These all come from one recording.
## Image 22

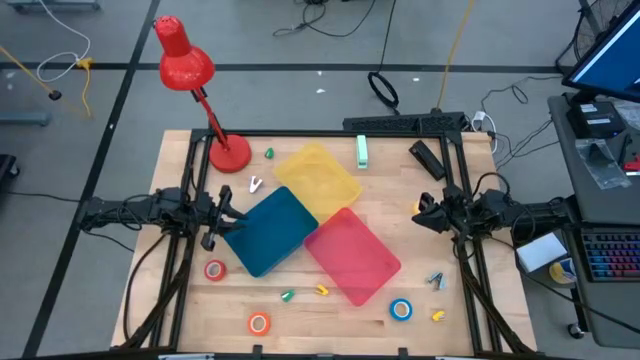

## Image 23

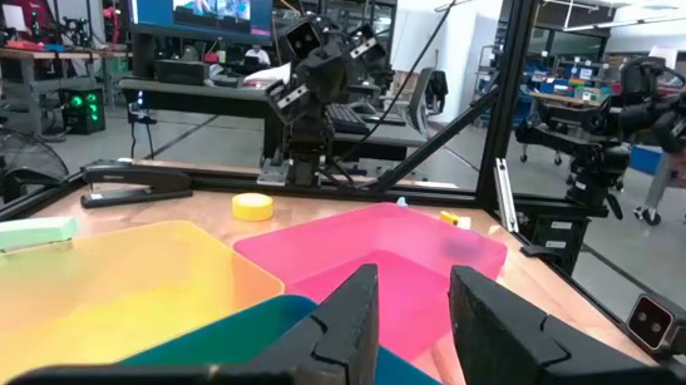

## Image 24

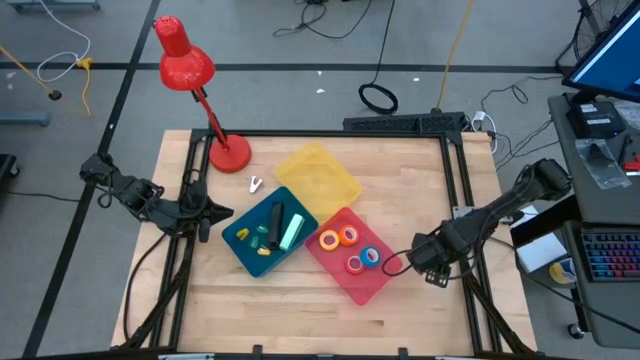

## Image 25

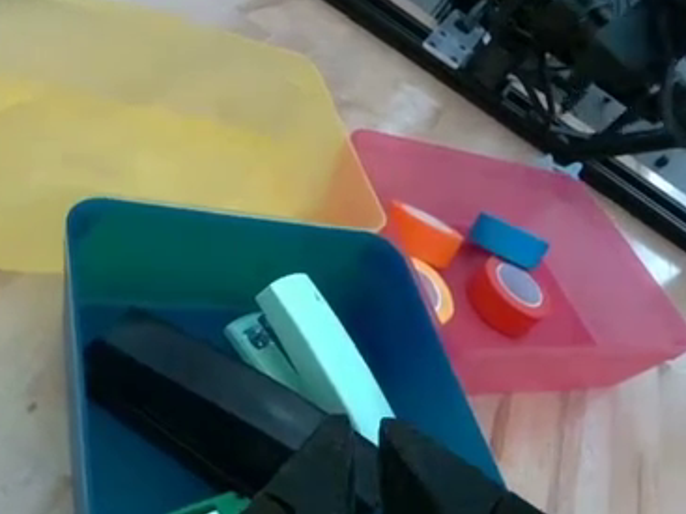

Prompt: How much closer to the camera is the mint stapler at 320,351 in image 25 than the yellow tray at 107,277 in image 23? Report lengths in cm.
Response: 8.4

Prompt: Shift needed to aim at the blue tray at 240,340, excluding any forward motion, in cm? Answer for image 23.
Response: 10.6 to the left / 13.5 down

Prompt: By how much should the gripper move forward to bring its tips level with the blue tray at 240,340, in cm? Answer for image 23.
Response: 14.4

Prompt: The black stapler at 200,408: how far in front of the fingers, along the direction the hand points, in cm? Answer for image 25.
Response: 13.9

